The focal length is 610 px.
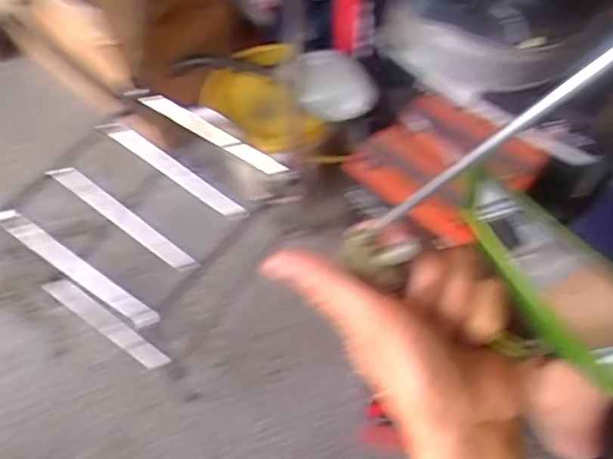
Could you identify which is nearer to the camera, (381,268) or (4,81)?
(381,268)

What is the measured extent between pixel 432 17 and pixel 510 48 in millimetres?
91

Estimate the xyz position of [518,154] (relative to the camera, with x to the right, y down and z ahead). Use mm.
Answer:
(262, -93, 749)

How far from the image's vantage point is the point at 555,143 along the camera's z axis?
0.732m

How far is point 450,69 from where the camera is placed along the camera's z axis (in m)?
0.721

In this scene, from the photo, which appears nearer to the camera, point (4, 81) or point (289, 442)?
point (289, 442)

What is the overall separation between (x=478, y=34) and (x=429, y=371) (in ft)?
1.675

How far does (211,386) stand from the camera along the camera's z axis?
31.23 inches

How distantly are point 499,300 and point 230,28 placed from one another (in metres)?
0.792

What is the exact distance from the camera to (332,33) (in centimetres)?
80.2

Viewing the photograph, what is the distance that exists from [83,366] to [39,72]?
0.526 metres

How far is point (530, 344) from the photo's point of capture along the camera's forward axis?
0.311 meters

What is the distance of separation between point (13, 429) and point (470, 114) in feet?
2.357

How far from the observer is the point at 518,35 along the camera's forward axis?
0.666m

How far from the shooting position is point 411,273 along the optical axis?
0.977 feet

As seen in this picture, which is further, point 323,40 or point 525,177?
point 323,40

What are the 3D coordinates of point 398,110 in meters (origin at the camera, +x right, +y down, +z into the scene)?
(0.123, -0.158, 0.805)

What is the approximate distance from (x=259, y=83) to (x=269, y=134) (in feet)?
0.312

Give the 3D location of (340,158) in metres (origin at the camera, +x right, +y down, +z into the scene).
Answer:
(0.046, -0.097, 0.826)

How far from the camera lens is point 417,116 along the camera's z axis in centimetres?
79.4

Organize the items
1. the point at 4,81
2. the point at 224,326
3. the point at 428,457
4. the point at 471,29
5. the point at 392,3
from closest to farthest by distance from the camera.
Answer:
the point at 428,457
the point at 471,29
the point at 392,3
the point at 224,326
the point at 4,81

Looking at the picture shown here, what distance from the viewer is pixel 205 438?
764mm

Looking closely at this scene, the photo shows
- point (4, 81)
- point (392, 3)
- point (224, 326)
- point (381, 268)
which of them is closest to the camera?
point (381, 268)
